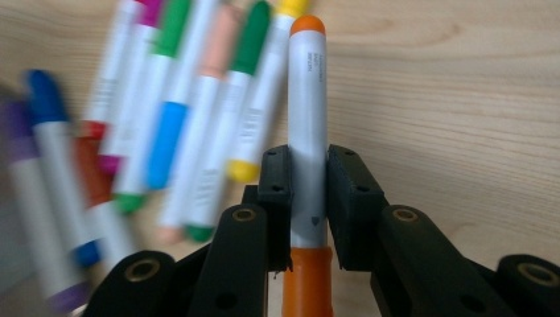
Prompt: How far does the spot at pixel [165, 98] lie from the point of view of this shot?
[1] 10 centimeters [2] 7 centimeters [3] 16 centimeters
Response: [3] 16 centimeters

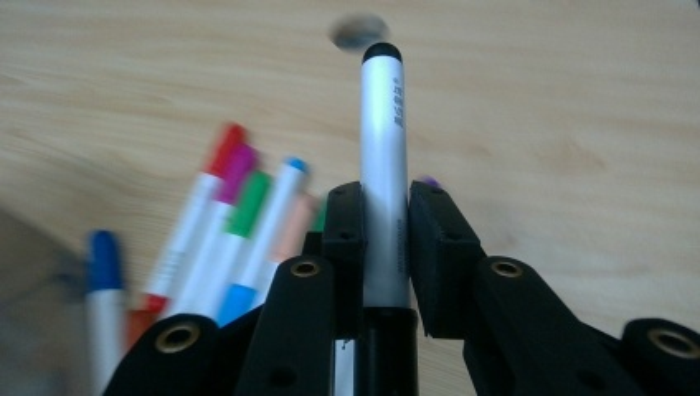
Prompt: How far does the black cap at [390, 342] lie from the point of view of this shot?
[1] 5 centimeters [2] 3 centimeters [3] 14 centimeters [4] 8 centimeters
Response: [4] 8 centimeters

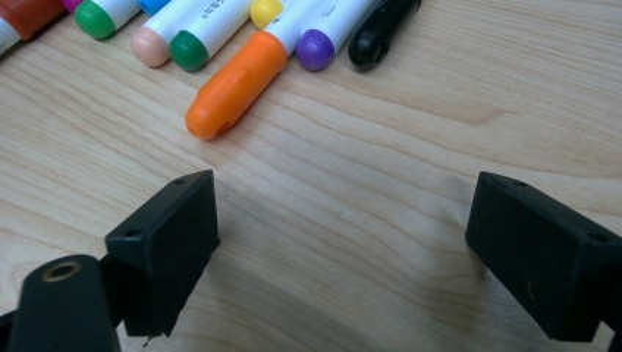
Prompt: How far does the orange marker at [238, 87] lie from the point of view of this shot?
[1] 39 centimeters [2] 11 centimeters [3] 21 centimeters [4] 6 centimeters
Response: [2] 11 centimeters

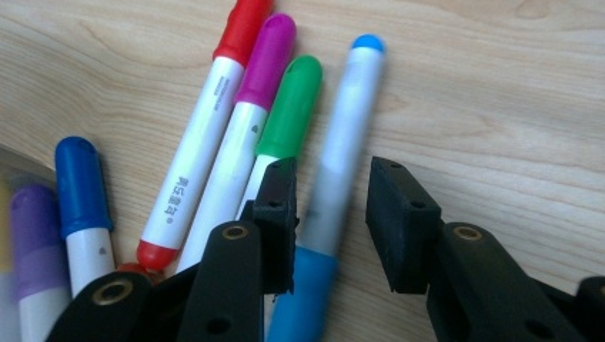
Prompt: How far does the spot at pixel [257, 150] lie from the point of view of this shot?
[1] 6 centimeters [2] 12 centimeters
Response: [2] 12 centimeters

